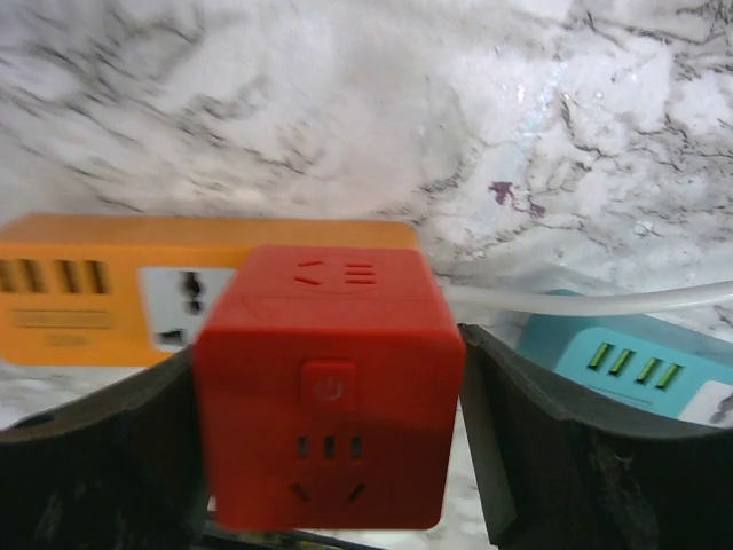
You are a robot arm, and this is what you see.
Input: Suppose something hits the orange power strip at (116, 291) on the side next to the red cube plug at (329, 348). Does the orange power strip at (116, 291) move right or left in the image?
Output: left
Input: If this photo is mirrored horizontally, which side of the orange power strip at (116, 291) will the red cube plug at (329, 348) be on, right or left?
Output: left
